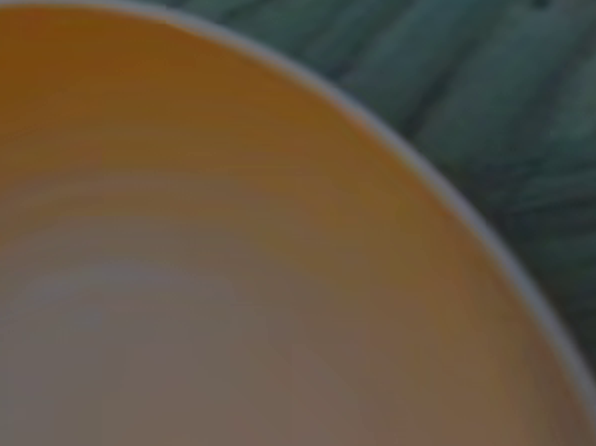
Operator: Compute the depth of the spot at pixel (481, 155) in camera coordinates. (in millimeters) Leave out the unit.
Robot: 177
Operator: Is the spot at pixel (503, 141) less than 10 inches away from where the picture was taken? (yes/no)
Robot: yes
